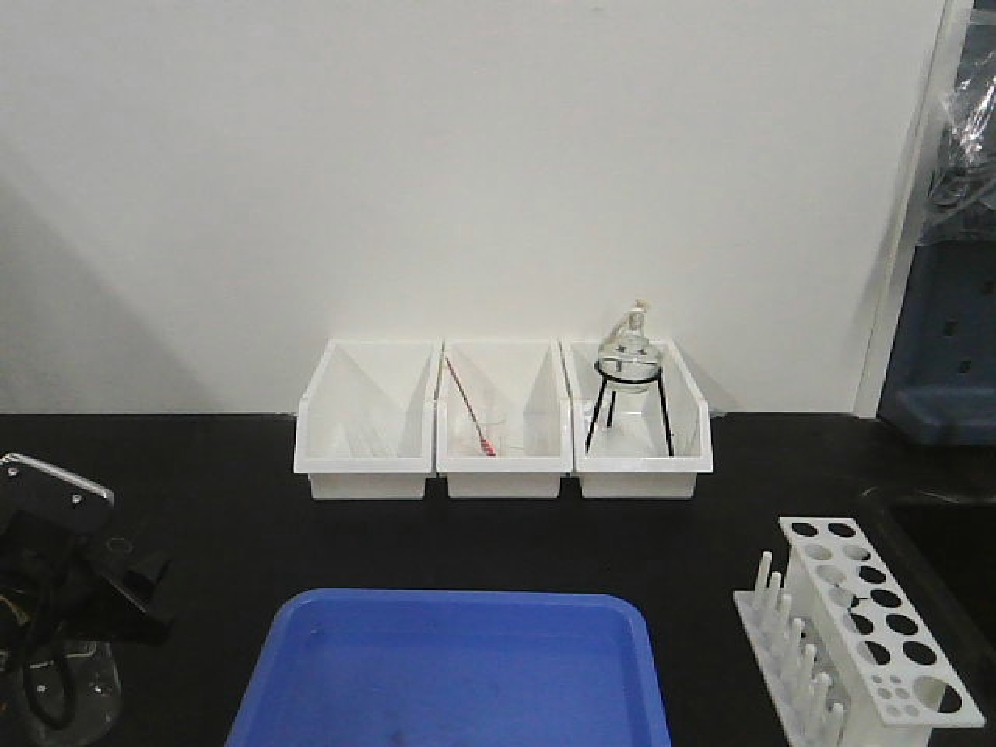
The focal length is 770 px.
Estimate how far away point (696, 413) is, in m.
0.885
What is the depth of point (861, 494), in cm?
91.8
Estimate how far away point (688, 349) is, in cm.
104.1
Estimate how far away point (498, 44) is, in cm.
89.3
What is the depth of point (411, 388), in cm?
105.6
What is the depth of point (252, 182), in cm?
96.2
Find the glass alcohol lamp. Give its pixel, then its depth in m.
(627, 357), 0.939 m
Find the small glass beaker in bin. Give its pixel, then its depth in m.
(492, 436), 0.989 m
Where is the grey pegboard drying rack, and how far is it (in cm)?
(951, 284), 97.8 cm
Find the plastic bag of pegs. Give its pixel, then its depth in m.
(959, 198), 0.876 m
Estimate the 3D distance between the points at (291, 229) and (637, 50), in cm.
47.5
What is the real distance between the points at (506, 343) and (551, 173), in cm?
23.2
